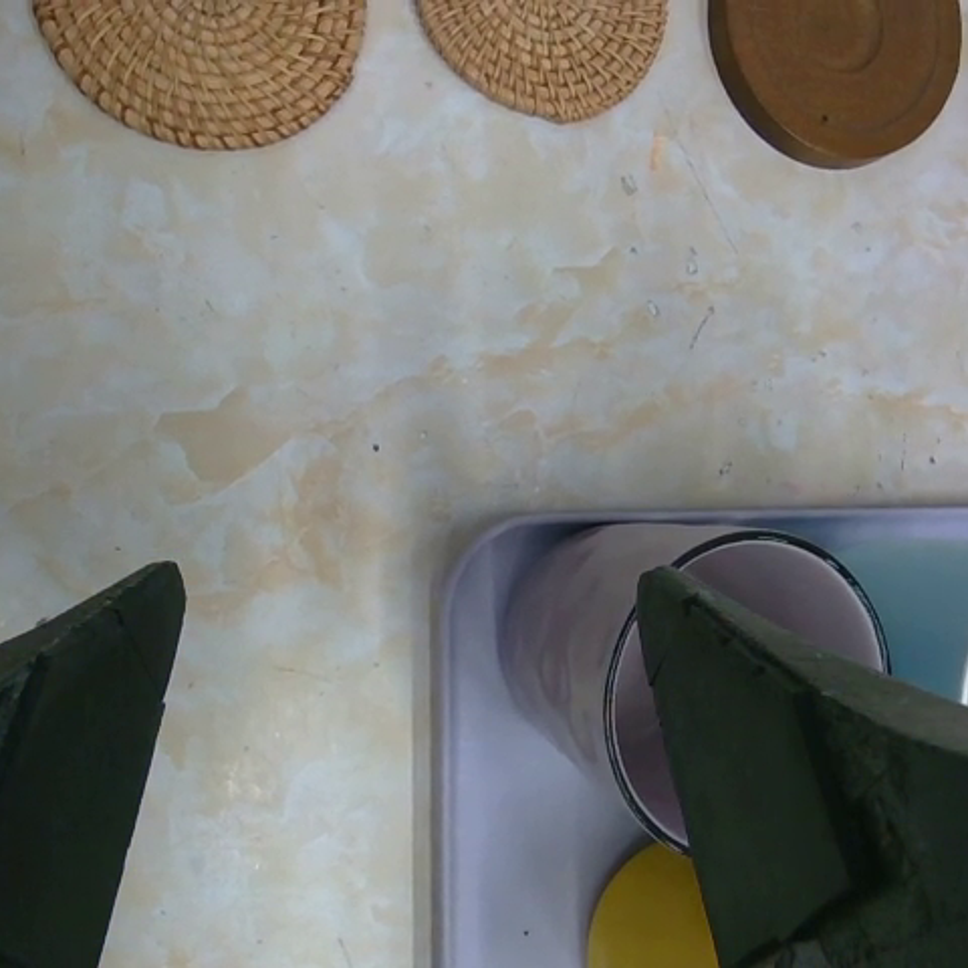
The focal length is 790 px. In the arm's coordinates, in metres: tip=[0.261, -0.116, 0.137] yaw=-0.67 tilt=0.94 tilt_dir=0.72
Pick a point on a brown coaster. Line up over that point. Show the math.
Brown coaster: pixel (196, 71)
Where the gripper would land: (331, 560)
Offset right in the picture ~ -0.046 m
Offset up in the picture ~ 0.159 m
Picture right, in the arm's axes = (cos(yaw), sin(yaw)) = (cos(-0.67), sin(-0.67)) = (0.784, -0.621)
Picture up, in the arm's axes = (-sin(yaw), cos(yaw)) = (0.621, 0.784)
Move = offset right * picture right + offset up * picture up = -0.046 * (0.784, -0.621) + 0.159 * (0.621, 0.784) = (0.063, 0.153) m
New position = tip + move = (0.261, -0.116) + (0.063, 0.153) = (0.324, 0.037) m
Length of the move = sqrt(0.063**2 + 0.153**2) = 0.165 m
Lined up already (within 0.02 m)? 0.165 >= 0.02, so no
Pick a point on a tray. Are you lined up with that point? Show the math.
Tray: pixel (531, 835)
Where the gripper would land: (331, 560)
Offset right in the picture ~ 0.073 m
Offset up in the picture ~ -0.102 m
Picture right, in the arm's axes = (cos(yaw), sin(yaw)) = (cos(-0.67), sin(-0.67)) = (0.784, -0.621)
Picture up, in the arm's axes = (-sin(yaw), cos(yaw)) = (0.621, 0.784)
Move = offset right * picture right + offset up * picture up = 0.073 * (0.784, -0.621) + (-0.102) * (0.621, 0.784) = (-0.006, -0.125) m
New position = tip + move = (0.261, -0.116) + (-0.006, -0.125) = (0.255, -0.241) m
Length of the move = sqrt((-0.006)**2 + (-0.125)**2) = 0.125 m
Lined up (within 0.02 m)? 0.125 >= 0.02, so no
